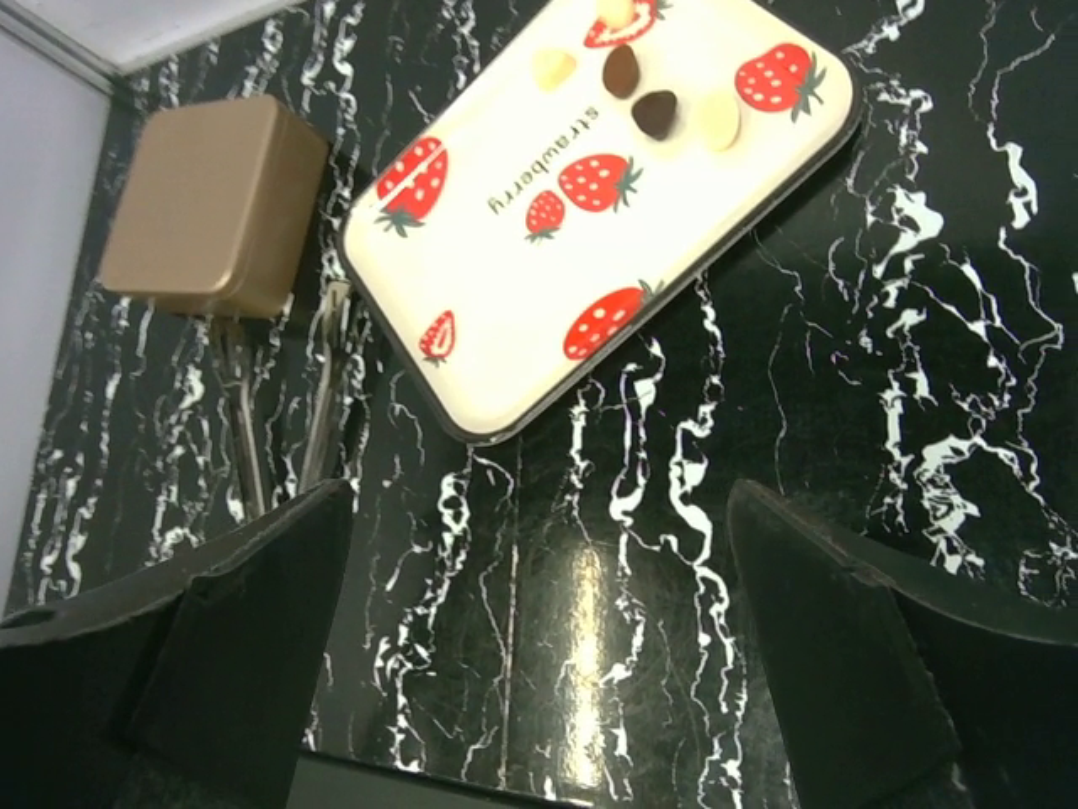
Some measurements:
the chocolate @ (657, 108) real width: 31 mm
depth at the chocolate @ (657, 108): 452 mm
